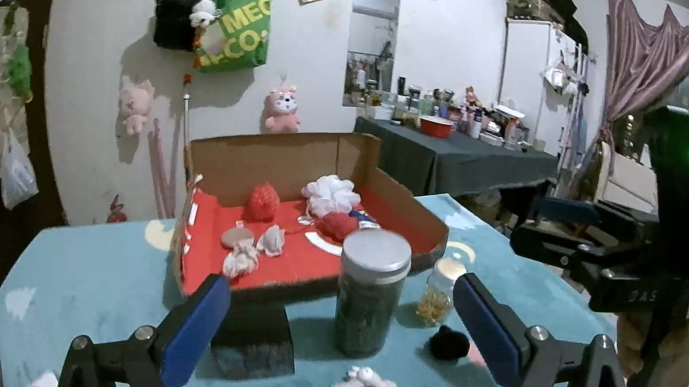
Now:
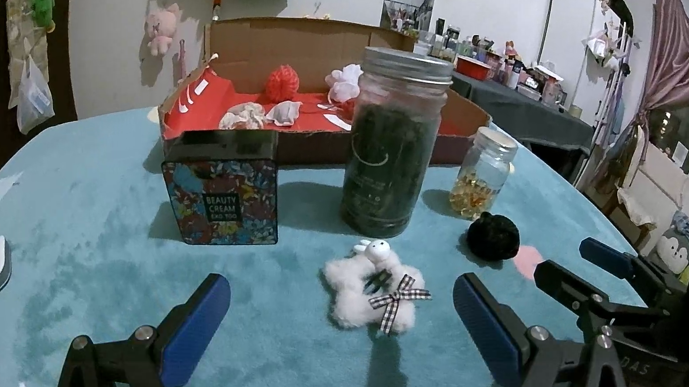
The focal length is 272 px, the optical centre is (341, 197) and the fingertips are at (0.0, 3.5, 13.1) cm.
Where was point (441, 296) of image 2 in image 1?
out of view
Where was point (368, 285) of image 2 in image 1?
out of view
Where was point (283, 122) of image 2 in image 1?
[273, 252]
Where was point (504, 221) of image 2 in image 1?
[456, 335]
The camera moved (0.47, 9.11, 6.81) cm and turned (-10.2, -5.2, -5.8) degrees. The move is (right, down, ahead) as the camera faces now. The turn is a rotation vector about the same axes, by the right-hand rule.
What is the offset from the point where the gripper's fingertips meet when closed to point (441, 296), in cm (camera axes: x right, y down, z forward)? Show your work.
Same point in image 1: out of view, so can't triangulate
Depth by eye ≈ 15.4 cm
Right of the camera ≈ 6.3 cm
Down from the camera ≈ 6.2 cm
From the fingertips = (right, down, depth) - fingertips = (6.3, 6.2, 15.4) - (0.0, 3.5, 13.1) = (6.3, 2.7, 2.3) cm
Between the fingers? no
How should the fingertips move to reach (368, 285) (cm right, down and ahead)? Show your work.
Same point in image 1: out of view, so can't triangulate
Depth by eye ≈ 14.5 cm
Right of the camera ≈ 1.5 cm
Down from the camera ≈ 4.9 cm
From the fingertips = (right, down, depth) - fingertips = (1.5, 4.9, 14.5) - (0.0, 3.5, 13.1) = (1.5, 1.4, 1.4) cm
Between the fingers? maybe
